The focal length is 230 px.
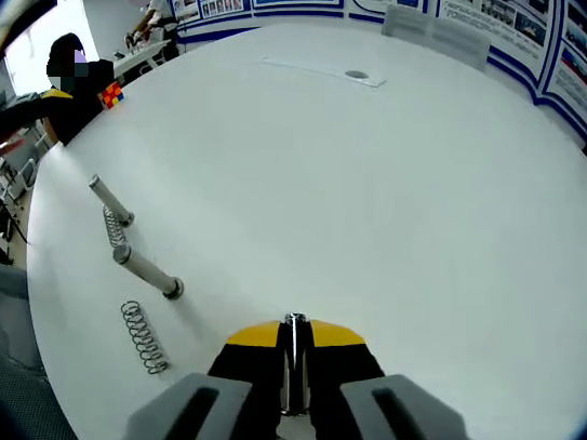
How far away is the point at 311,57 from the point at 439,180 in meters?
0.374

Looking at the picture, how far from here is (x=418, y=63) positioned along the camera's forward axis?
0.391 metres

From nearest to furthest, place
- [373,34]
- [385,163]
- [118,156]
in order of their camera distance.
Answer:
[385,163] → [118,156] → [373,34]

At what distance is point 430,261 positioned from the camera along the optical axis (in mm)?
135

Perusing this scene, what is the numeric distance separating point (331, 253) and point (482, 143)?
26.2 cm

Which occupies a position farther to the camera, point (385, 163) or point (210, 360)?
point (385, 163)

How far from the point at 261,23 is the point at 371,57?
2598mm

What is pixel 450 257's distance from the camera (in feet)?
0.442

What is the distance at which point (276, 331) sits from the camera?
0.297ft

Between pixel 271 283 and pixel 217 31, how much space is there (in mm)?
3747

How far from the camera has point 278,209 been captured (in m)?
0.169

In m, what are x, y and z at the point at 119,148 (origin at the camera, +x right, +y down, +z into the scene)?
(-0.260, -0.104, 0.254)

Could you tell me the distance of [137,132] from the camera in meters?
0.271

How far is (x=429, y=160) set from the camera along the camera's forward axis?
0.191 m

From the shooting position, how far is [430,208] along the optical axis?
0.160 metres

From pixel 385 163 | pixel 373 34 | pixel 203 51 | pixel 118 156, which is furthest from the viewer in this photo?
pixel 373 34

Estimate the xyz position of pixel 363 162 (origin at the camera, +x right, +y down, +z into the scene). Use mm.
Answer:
(62, -51, 192)

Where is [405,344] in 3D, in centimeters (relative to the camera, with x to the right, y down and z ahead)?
(6.6, 7.4, 10.8)

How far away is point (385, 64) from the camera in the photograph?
362 millimetres

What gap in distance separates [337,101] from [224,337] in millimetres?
281

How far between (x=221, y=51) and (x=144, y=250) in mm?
630

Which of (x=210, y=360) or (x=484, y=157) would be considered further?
(x=484, y=157)

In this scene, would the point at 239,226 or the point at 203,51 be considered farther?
the point at 203,51
